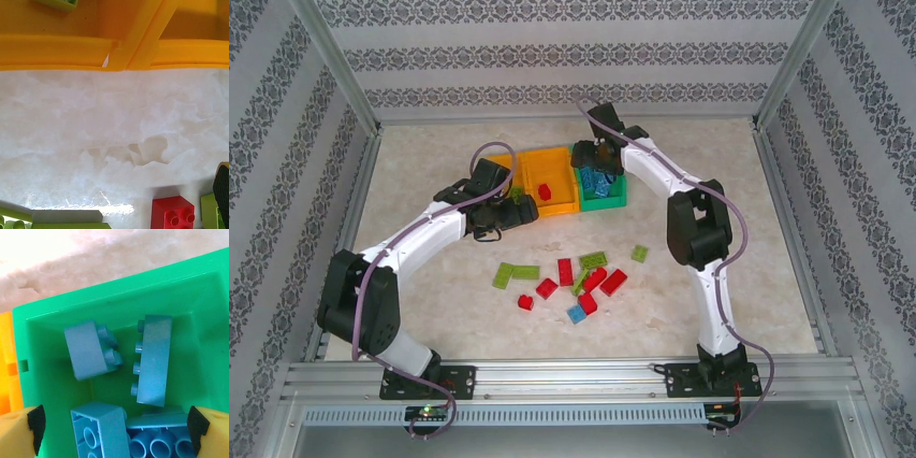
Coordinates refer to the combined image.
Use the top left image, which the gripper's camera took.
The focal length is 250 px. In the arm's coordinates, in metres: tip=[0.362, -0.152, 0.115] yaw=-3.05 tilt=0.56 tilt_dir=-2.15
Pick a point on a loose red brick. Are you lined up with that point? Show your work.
Loose red brick: pixel (174, 212)
Spot straight below the gripper: (45, 124)
Error right in the picture: about 0.107 m
Error up in the picture: about -0.080 m
Picture right, in the arm's axes = (cos(yaw), sin(yaw)) = (cos(-3.05), sin(-3.05)) = (-0.996, -0.091)
Picture up, in the arm's axes = (-sin(yaw), cos(yaw)) = (0.091, -0.996)
Move = error right * picture right + error up * picture up = 0.107 * (-0.996, -0.091) + (-0.080) * (0.091, -0.996) = (-0.114, 0.070) m
Target = tip + move = (0.362, -0.152) + (-0.114, 0.070) = (0.248, -0.082) m
Length of the move = sqrt((-0.114)^2 + 0.070^2) = 0.134 m
Lined up (within 0.02 m)? 0.134 >= 0.02, so no
